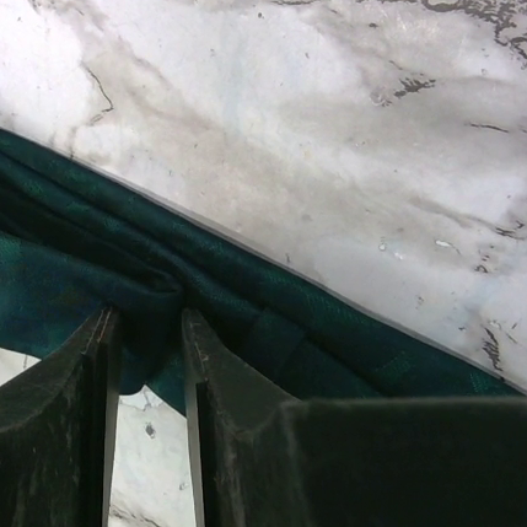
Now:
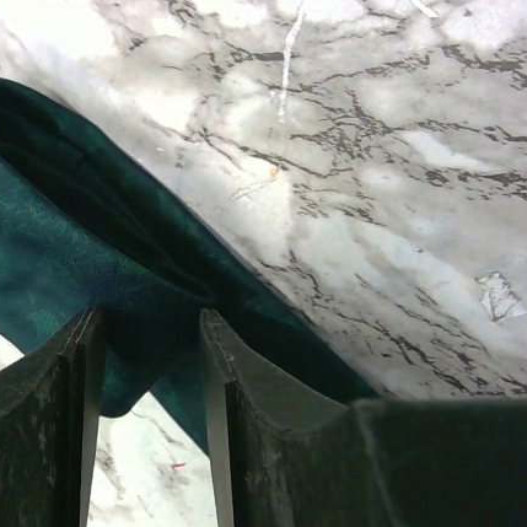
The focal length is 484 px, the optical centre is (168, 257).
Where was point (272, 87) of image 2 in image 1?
out of view
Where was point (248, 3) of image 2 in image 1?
out of view
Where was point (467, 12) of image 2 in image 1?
out of view
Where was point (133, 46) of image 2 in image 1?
[403, 90]
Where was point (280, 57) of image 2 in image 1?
out of view
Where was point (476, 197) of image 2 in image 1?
out of view
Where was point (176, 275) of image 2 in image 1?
moved
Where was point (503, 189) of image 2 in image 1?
out of view
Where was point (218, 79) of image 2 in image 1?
out of view
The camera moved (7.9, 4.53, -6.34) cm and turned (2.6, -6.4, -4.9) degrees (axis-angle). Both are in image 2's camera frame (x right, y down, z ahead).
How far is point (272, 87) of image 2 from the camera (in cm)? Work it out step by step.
Match in image 1: out of view, so can't triangulate
Estimated depth ~ 13.7 cm
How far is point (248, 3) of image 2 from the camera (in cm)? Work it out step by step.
Match in image 1: out of view, so can't triangulate
Estimated depth ~ 13.6 cm
